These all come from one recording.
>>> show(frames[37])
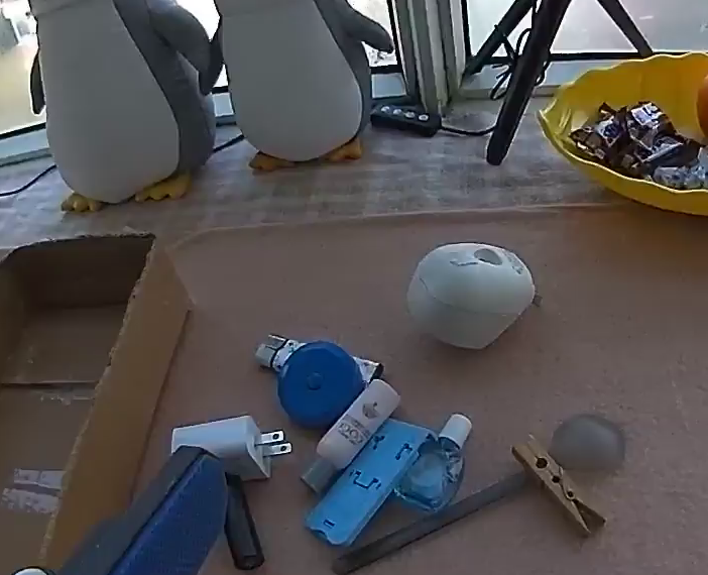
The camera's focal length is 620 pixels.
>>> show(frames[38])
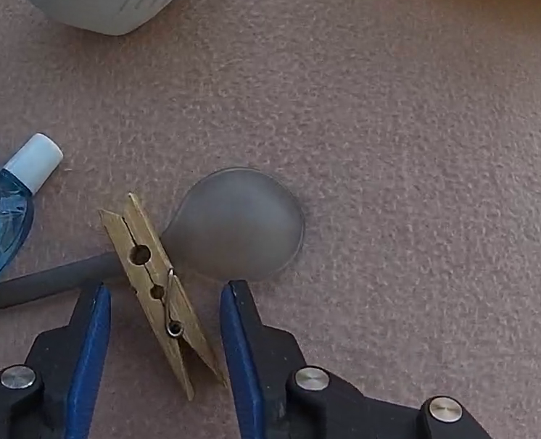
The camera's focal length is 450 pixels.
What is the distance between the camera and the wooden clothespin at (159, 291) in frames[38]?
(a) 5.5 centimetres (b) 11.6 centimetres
b
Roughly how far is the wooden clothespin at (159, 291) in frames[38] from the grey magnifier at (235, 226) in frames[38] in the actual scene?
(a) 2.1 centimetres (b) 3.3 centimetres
b
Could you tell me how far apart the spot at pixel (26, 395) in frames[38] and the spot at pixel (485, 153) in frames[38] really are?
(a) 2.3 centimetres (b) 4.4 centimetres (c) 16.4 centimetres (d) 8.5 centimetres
c
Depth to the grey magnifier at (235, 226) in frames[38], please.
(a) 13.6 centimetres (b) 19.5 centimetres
a
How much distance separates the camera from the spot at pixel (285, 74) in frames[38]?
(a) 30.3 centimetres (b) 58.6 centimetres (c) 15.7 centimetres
c
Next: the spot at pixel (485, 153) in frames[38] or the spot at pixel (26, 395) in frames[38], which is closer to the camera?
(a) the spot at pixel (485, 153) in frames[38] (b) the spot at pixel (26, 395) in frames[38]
b
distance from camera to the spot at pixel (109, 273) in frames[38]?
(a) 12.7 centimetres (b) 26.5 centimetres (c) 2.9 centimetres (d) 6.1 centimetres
a
